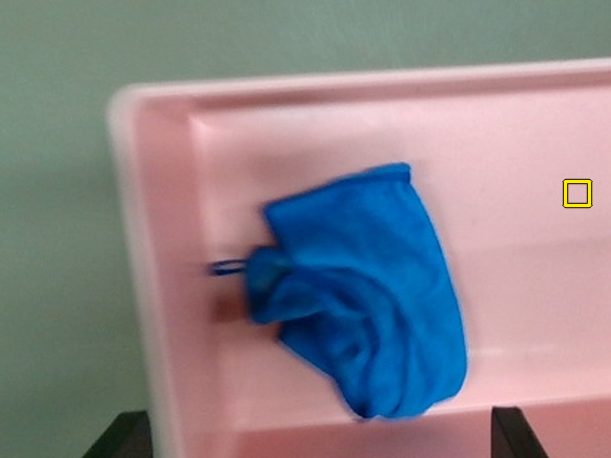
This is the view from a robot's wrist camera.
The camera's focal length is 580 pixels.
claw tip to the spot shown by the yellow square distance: 26.5 centimetres
